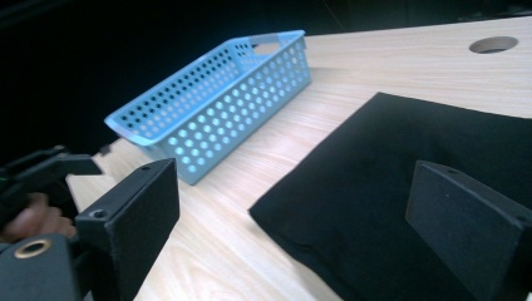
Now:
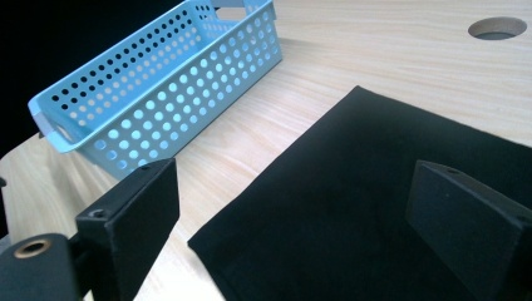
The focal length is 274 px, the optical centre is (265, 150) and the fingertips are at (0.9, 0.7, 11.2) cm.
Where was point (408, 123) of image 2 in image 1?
[424, 113]
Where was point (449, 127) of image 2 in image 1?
[459, 112]
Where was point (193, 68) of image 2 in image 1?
[235, 90]
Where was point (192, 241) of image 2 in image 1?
[251, 208]
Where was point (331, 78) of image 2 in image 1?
[355, 91]
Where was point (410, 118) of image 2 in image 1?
[426, 109]
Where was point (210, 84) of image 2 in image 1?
[250, 102]
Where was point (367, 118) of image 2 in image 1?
[389, 113]
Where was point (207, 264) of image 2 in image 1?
[265, 226]
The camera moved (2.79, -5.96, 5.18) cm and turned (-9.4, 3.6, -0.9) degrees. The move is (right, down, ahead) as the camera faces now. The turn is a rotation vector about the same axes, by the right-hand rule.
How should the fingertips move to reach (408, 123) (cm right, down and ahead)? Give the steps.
In image 1: (424, 113)
Lens distortion: small
Corrected for the turn = (424, 113) rotated by (9.4, -3.6, 0.9) degrees = (408, 70)
Disparity in y = 70 - 123 = -53 px
Pixels from centre = 70 - 150 = -80 px
Depth = (focal length * move down - pixels from centre * move ahead) / disparity = (274 * (-5.96) - (-80) * 5.18) / (-53) = (-1633.04 - (-414.4)) / (-53) = -1218.64 / (-53) = 23.0 cm
Right of the camera = (x - centre x) * depth / focal length = (408 - 265) * 23.0 / 274 = 12.0 cm
Down from the camera = (y - centre y) * depth / focal length = (123 - 150) * 23.0 / 274 = -2.3 cm
Offset = (right, down, depth) - fingertips = (12.0, -2.3, 23.0) - (0.9, 0.7, 11.2) = (11.1, -3.0, 11.8) cm
Between the fingers? no
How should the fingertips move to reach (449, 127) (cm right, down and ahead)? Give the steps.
In image 1: (459, 112)
Lens distortion: small
Corrected for the turn = (459, 112) rotated by (9.4, -3.6, 0.9) degrees = (441, 70)
Disparity in y = 70 - 127 = -57 px
Pixels from centre = 70 - 150 = -80 px
Depth = (focal length * move down - pixels from centre * move ahead) / disparity = (274 * (-5.96) - (-80) * 5.18) / (-57) = (-1633.04 - (-414.4)) / (-57) = -1218.64 / (-57) = 21.4 cm
Right of the camera = (x - centre x) * depth / focal length = (449 - 265) * 21.4 / 274 = 14.4 cm
Down from the camera = (y - centre y) * depth / focal length = (127 - 150) * 21.4 / 274 = -1.8 cm
Offset = (right, down, depth) - fingertips = (14.4, -1.8, 21.4) - (0.9, 0.7, 11.2) = (13.5, -2.5, 10.2) cm
Between the fingers? no
